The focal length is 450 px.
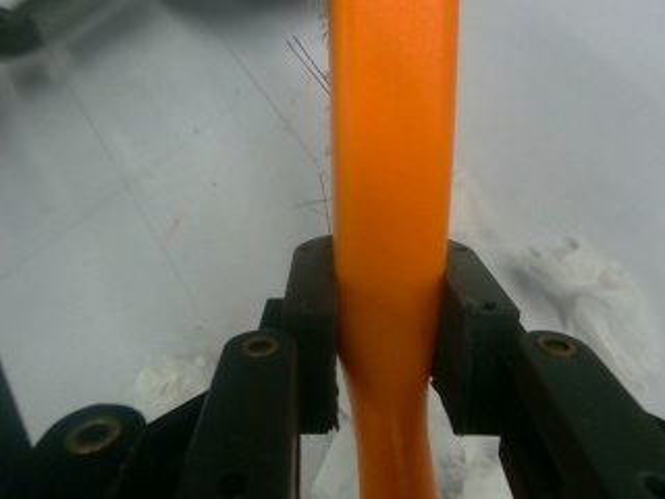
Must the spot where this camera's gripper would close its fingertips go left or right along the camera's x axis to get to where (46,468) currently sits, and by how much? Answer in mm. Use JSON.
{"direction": "left", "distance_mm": 44}

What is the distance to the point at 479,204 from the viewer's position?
20.3 cm

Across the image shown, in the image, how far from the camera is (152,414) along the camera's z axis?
8.48 inches

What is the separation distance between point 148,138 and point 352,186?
0.21 meters

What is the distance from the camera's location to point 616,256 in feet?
0.62

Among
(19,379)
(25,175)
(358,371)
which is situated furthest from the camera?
(25,175)

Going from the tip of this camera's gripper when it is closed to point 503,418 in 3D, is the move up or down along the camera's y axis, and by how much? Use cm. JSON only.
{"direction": "down", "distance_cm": 2.3}

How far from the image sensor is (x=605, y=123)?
0.20 metres

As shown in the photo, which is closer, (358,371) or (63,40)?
(358,371)

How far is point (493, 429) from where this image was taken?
0.259ft

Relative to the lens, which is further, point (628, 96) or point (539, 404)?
point (628, 96)

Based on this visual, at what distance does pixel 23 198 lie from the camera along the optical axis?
26.4cm

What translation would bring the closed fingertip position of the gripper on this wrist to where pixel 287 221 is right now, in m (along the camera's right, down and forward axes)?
(-0.033, -0.020, 0.116)

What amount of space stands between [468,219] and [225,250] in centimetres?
12.0

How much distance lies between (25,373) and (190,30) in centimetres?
21.3

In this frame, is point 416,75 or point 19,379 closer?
point 416,75

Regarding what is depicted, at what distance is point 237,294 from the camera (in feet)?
0.74

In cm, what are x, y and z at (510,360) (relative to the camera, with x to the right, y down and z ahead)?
(2.9, 1.8, 7.4)

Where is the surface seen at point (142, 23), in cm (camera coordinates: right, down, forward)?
(-11.7, -13.9, 27.8)

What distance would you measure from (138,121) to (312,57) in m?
0.11

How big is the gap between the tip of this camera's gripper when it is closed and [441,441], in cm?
11.1

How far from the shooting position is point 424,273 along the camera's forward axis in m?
0.09

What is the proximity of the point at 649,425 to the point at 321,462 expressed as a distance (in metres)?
0.16

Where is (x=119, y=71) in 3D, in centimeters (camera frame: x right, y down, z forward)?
(-12.9, -10.8, 27.4)

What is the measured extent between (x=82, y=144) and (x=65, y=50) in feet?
0.23

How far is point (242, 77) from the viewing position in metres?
0.26

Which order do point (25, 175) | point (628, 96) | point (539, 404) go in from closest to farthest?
point (539, 404) < point (628, 96) < point (25, 175)
